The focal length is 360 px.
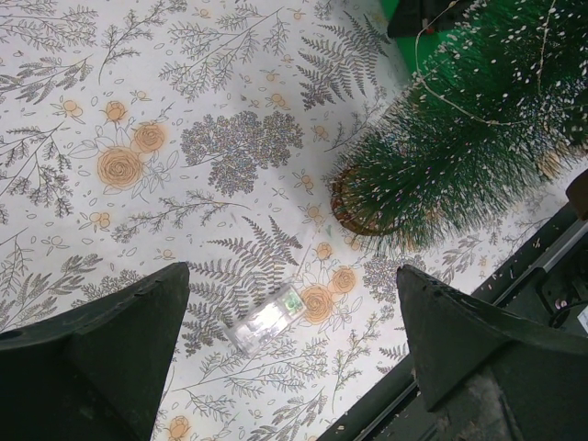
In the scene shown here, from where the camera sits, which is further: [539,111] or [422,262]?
[422,262]

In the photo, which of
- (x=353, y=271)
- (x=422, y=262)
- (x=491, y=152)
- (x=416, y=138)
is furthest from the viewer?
(x=422, y=262)

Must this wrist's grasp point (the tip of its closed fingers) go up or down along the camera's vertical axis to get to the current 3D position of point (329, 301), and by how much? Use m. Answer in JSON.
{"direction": "down", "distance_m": 0.065}

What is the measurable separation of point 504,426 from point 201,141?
1.139 feet

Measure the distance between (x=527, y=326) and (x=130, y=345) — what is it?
101 mm

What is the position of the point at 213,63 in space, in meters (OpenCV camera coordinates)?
(-0.087, -0.170, 0.379)

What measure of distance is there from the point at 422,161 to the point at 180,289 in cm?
19.3

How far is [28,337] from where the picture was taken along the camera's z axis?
0.07 meters

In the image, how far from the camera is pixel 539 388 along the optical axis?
6.0cm

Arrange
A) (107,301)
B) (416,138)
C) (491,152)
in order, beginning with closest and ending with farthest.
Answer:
(107,301), (491,152), (416,138)

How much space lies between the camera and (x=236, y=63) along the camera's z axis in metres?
0.39

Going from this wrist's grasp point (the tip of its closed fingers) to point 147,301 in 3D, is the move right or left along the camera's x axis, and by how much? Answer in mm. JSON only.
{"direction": "left", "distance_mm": 43}

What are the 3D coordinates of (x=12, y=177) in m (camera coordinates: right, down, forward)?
(-0.248, -0.040, 0.310)

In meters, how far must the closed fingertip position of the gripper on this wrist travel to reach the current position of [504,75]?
0.15

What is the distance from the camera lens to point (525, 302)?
469 millimetres

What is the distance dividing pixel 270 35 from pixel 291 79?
0.182 ft

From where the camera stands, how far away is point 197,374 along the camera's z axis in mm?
338

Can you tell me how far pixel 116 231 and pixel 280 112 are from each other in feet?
0.69

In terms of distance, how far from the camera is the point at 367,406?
1.275 ft

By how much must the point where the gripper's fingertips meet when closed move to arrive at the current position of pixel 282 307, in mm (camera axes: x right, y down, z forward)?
(-11, 63, 204)

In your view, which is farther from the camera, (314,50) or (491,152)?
(314,50)

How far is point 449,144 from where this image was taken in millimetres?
234

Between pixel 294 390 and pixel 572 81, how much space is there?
1.101 feet

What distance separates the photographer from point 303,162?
0.40 metres

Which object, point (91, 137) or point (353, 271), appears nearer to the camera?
point (91, 137)

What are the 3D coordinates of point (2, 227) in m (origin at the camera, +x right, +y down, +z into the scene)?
(-0.251, 0.003, 0.304)

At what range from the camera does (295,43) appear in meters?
0.41
